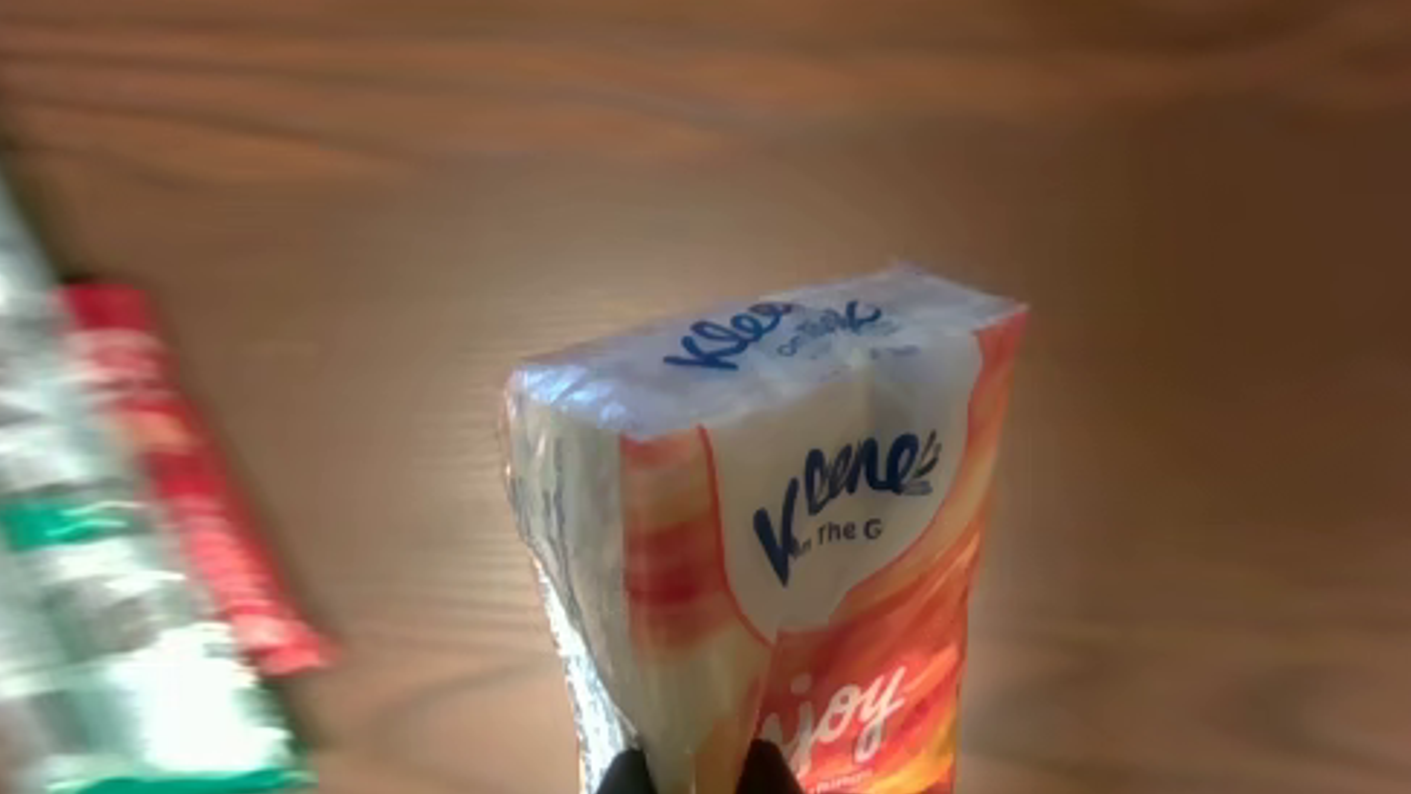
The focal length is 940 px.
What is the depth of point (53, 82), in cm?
28.9
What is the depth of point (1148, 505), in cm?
29.8
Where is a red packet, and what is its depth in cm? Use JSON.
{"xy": [126, 369], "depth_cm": 32.0}
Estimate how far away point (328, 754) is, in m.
0.395
